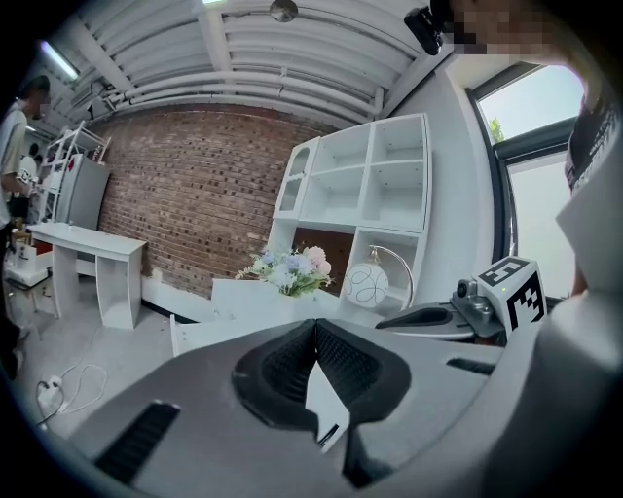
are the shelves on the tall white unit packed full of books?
No, the shelves look mostly empty.
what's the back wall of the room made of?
It's a brick wall, mostly reddish brown.
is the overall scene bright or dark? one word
Bright
What's nearer the camera in this picture, the spot near [210, 329] or pixel [397, 136]?
spot near [210, 329]
I need to know: is pixel [257, 292] nearer the camera than pixel [204, 237] is?
yes
Tell me if pixel [384, 224] is farther away than pixel [317, 195].
no
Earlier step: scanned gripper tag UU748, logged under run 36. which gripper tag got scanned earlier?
Tag UU748
